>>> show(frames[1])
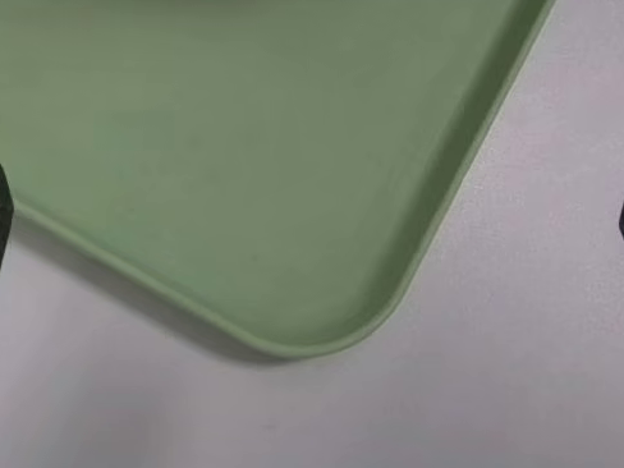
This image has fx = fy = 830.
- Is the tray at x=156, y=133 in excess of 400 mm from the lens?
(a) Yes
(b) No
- b
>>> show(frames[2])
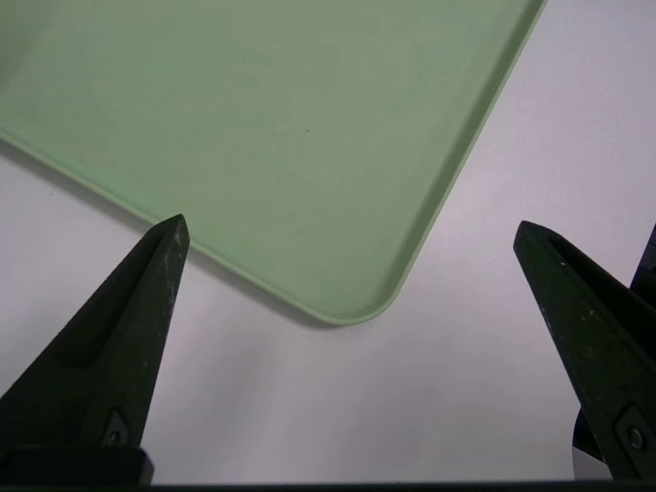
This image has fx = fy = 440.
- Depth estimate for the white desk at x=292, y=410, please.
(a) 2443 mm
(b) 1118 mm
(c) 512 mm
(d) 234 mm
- d
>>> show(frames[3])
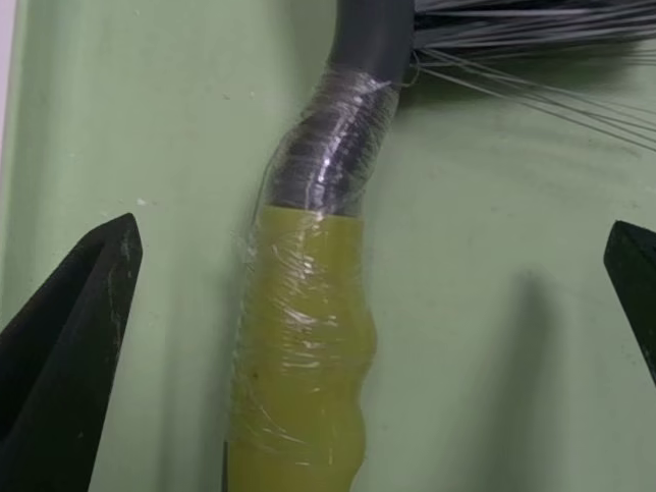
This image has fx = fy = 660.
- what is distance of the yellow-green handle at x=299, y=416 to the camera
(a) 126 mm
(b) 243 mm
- a
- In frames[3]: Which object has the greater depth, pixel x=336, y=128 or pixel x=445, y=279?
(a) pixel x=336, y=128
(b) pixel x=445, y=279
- b
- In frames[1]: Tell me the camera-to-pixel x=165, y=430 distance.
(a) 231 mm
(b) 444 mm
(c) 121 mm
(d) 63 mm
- a
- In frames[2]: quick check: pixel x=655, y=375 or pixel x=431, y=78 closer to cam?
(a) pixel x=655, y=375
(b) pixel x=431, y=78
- a
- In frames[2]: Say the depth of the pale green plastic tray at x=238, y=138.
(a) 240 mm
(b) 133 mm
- a
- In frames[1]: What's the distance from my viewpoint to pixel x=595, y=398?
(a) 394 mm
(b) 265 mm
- b
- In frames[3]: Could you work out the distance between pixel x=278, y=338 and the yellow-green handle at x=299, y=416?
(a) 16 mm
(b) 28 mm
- a
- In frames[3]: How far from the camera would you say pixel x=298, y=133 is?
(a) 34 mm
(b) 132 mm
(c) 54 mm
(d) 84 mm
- b
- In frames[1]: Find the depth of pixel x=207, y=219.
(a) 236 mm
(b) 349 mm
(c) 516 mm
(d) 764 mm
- a
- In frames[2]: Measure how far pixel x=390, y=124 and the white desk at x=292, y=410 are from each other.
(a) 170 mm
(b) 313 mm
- a
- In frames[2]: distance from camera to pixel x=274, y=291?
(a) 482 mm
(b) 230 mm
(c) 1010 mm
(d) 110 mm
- b
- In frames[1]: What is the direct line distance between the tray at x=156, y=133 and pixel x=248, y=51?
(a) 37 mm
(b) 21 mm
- a
